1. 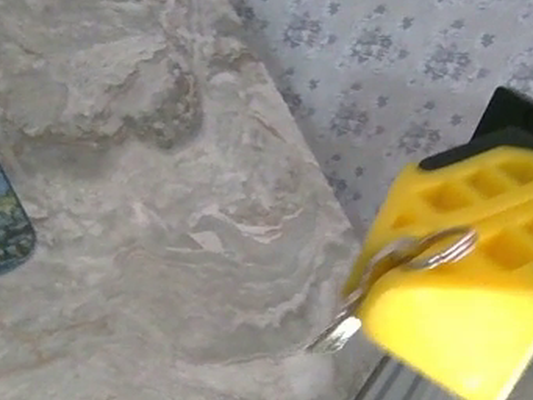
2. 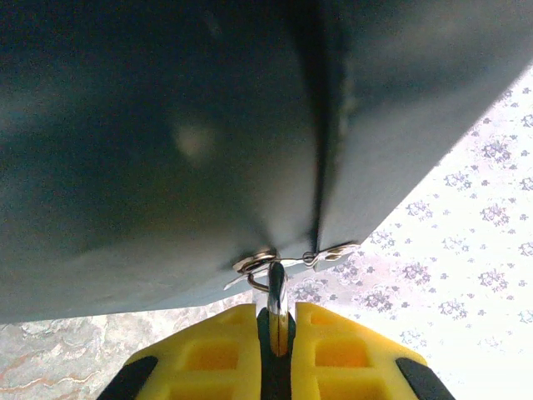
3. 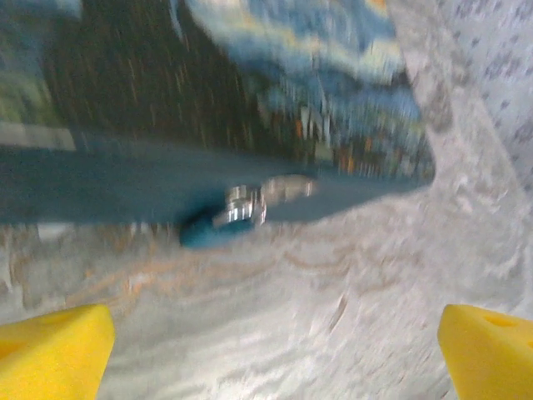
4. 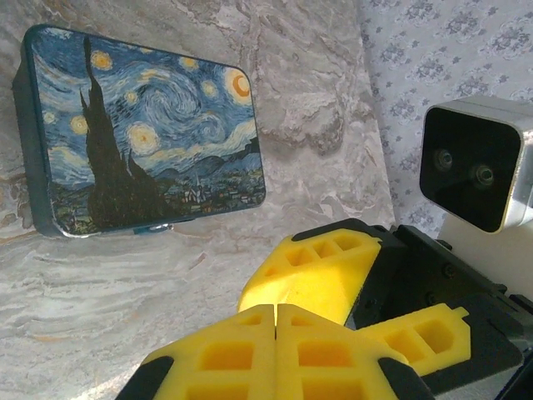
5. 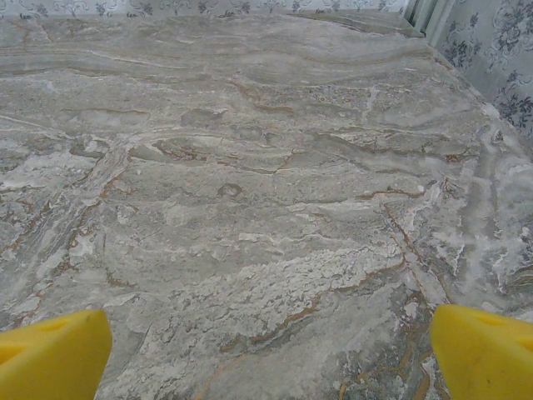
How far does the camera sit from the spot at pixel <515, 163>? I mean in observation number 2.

58.9cm

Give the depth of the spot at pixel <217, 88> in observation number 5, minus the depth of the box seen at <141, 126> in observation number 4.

4.7cm

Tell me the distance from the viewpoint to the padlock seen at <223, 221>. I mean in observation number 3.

12.4cm

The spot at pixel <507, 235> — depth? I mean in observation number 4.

13.0cm

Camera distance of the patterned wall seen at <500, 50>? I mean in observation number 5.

33.8cm

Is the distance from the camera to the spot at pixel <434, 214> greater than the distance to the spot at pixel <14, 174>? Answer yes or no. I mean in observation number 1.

no

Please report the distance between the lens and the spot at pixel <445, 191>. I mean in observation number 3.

32.7cm

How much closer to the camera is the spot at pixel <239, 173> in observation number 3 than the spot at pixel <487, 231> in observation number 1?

3.3cm

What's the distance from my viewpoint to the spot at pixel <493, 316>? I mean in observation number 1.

11.6cm

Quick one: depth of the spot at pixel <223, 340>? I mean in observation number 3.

14.5cm

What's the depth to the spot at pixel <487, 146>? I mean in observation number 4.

11.4cm

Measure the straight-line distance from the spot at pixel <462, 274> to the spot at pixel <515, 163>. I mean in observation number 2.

22.6cm

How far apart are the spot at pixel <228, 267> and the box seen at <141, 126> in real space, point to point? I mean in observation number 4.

18.8cm

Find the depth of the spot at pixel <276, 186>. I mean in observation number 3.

10.5cm

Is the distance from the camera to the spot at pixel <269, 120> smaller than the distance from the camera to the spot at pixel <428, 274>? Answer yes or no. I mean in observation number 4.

no

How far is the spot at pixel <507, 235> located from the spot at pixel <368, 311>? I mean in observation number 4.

6.8cm

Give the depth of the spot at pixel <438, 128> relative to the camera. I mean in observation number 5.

25.5cm

